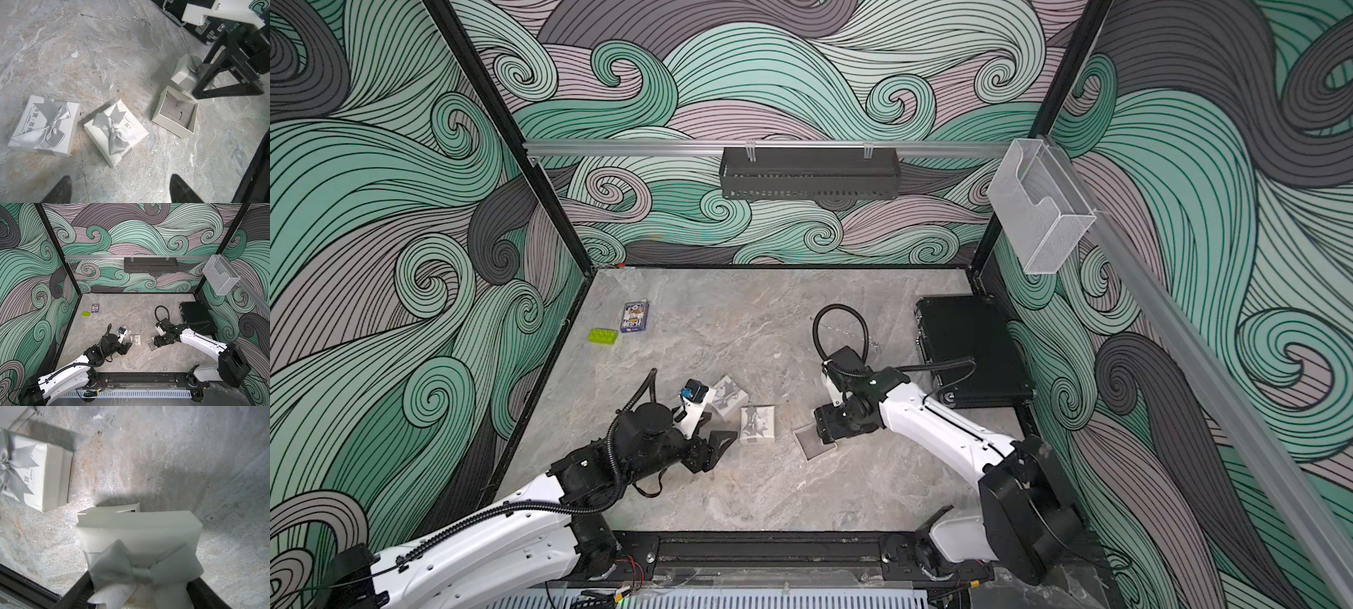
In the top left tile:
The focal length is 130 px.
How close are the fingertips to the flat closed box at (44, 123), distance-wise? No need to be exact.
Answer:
approx. 14 cm
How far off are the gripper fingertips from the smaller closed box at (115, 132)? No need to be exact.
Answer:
approx. 11 cm
